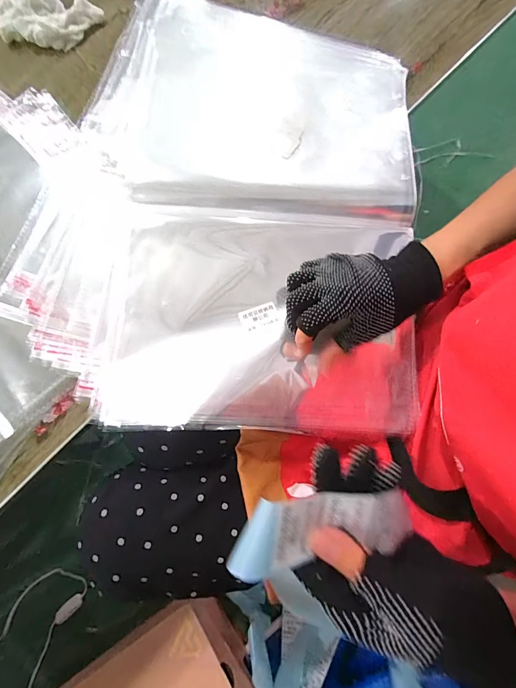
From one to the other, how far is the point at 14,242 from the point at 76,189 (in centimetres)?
8.5

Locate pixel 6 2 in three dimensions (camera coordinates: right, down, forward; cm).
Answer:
(-29.6, -40.3, 39.3)

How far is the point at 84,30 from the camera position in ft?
1.319

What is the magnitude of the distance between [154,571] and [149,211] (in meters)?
0.345

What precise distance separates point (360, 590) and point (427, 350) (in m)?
0.240

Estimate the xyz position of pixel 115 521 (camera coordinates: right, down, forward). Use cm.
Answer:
(-12.3, 15.4, 29.4)

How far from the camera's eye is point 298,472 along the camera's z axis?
1.124ft

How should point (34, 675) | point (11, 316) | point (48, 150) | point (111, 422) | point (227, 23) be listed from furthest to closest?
point (34, 675), point (227, 23), point (48, 150), point (11, 316), point (111, 422)

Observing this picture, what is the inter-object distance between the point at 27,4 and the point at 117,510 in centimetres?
57.5

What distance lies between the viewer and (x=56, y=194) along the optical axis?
1.193 feet

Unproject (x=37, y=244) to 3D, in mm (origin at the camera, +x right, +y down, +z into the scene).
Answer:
(-230, -105, 353)

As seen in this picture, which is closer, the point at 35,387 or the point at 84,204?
the point at 35,387

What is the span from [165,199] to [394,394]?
31.4 centimetres

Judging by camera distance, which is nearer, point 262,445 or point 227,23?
point 262,445

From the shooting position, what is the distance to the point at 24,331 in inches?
13.03

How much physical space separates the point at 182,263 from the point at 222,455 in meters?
0.200

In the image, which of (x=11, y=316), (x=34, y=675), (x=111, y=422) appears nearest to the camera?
(x=111, y=422)

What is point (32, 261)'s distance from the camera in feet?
1.139

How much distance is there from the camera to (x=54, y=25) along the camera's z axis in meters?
0.390

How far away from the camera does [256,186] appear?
1.177 feet

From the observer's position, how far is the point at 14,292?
13.26 inches

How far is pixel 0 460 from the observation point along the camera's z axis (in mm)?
312

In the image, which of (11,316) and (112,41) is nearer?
(11,316)
